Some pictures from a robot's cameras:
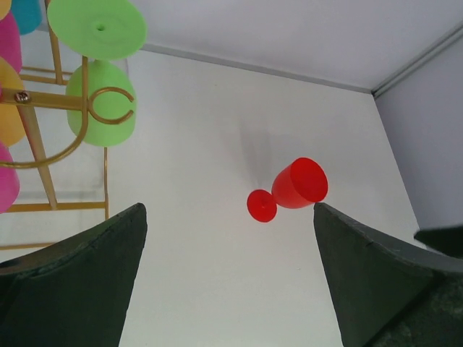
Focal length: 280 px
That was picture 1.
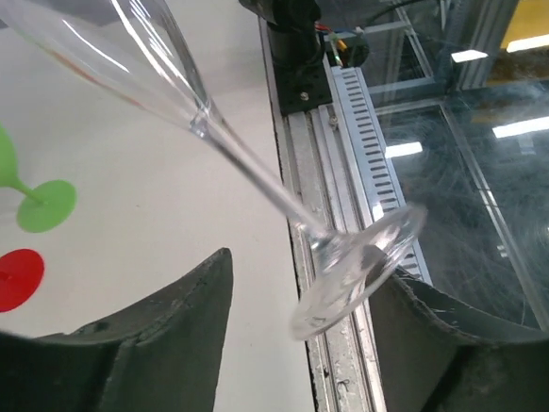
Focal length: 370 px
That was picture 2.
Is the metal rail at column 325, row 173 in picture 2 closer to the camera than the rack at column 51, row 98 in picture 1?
no
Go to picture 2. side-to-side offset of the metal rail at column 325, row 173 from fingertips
right: 29 millimetres
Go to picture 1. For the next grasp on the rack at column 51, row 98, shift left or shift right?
left
